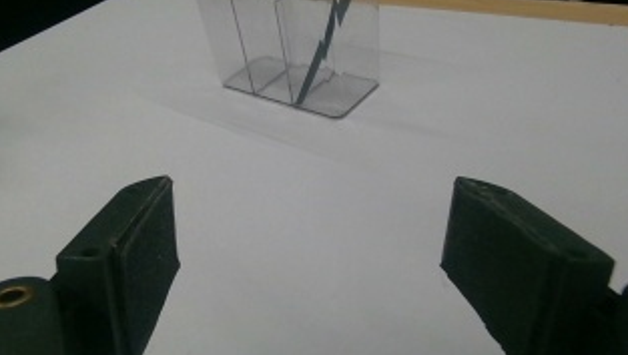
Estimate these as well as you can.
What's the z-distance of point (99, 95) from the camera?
40.1 cm.
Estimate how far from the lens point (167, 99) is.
37.8 cm.
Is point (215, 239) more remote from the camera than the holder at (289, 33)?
Nope.
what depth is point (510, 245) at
8.2 cm.
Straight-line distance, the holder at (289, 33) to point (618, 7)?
34.6 cm.
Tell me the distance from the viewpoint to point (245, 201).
26.7 cm.
